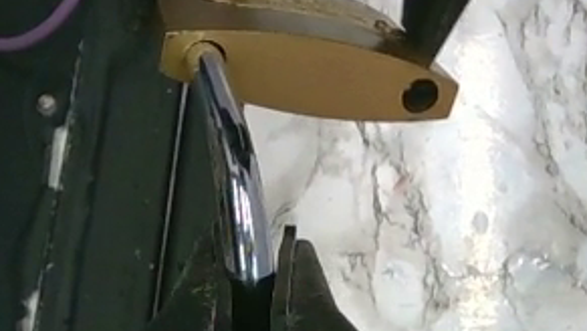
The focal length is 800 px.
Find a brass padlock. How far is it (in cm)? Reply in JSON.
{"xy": [311, 51], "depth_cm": 16.3}
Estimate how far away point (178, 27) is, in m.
0.156
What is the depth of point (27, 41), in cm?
46.5
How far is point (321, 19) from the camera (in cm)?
17.2
